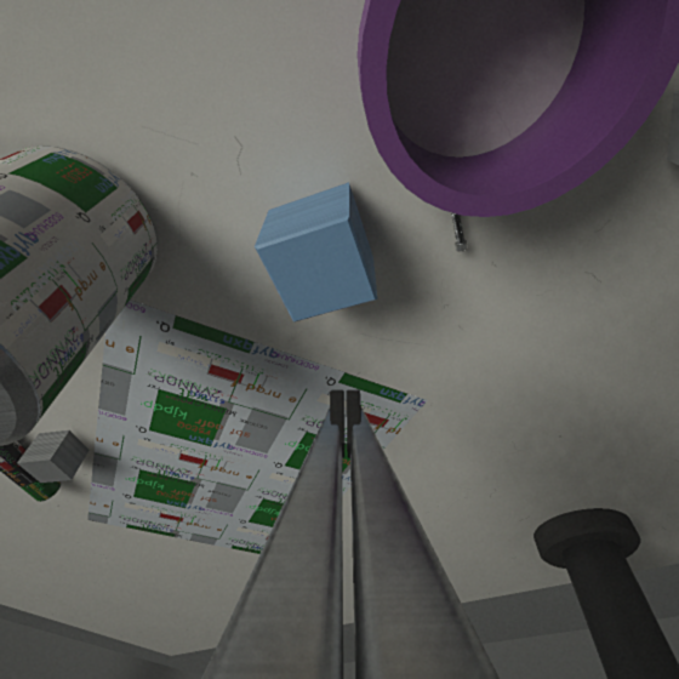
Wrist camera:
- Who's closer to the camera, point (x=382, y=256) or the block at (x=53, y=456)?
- point (x=382, y=256)
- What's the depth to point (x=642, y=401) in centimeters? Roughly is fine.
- about 28 cm
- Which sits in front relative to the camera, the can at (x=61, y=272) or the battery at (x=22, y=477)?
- the can
